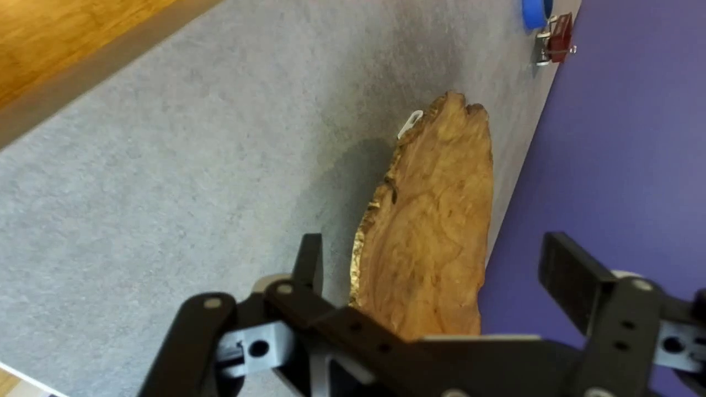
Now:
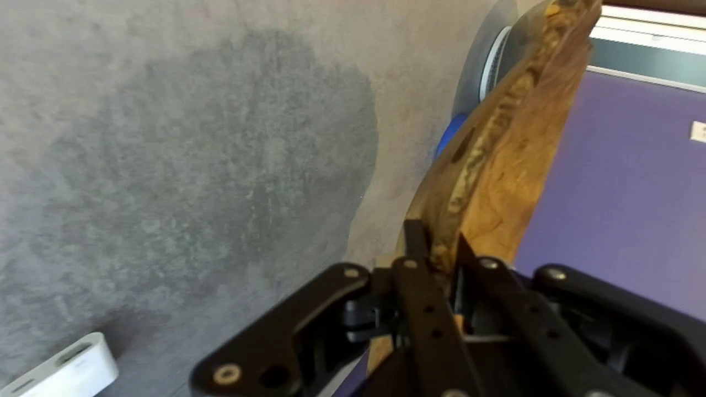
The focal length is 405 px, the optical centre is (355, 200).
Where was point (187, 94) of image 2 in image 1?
out of view
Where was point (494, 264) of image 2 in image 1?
on the gripper
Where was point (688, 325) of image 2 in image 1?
on the gripper
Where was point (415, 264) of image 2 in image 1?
on the gripper
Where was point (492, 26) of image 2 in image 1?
out of view
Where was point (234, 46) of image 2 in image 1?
out of view
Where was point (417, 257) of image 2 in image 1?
on the gripper
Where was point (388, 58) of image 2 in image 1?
out of view
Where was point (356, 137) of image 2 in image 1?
out of view
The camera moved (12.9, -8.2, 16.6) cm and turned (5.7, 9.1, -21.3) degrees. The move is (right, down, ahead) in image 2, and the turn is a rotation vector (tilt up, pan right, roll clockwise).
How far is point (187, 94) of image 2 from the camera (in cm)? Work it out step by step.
In image 1: out of view, so can't triangulate
Depth ≈ 17.5 cm
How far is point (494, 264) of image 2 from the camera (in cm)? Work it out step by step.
In image 1: it moves with the camera, so can't triangulate
Depth ≈ 12.7 cm
